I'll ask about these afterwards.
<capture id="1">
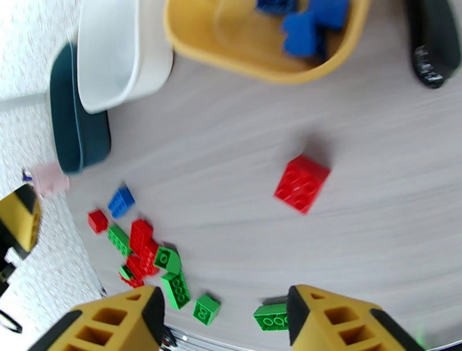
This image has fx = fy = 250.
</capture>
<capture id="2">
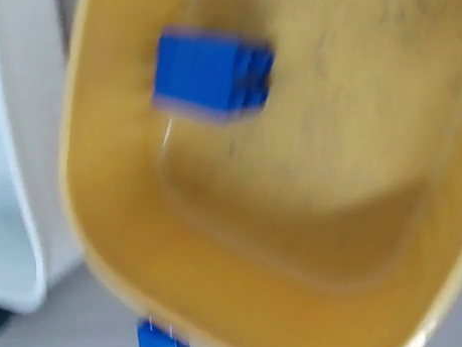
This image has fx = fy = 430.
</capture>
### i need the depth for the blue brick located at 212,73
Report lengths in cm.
The photo places the blue brick located at 212,73 at a depth of 16.2 centimeters.

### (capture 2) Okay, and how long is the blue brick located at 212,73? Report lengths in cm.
The estimated length of the blue brick located at 212,73 is 4.9 centimeters.

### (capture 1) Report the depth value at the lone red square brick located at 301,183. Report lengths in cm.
The lone red square brick located at 301,183 sits 17.7 centimeters from the camera.

